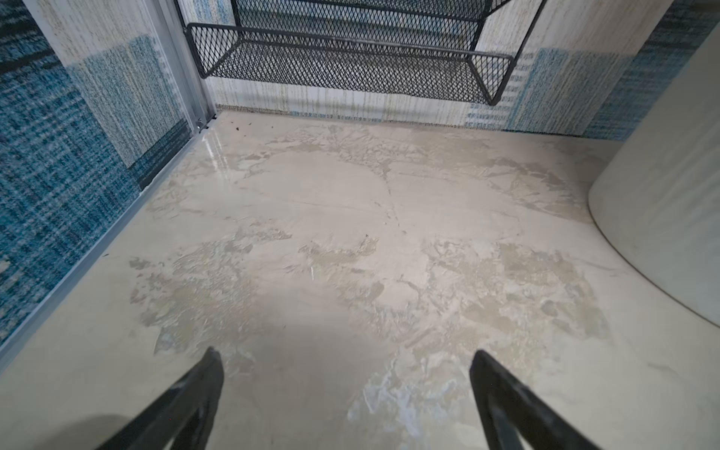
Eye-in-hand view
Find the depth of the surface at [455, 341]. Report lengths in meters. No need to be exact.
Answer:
around 0.18m
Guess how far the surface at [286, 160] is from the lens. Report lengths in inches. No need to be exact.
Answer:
around 13in
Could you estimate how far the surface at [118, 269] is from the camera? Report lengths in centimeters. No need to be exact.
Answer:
around 21cm
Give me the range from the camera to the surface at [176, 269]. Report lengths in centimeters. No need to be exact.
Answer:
around 21cm
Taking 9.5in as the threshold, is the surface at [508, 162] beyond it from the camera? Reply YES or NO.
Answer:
YES
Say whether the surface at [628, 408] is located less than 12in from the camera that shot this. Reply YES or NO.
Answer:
YES
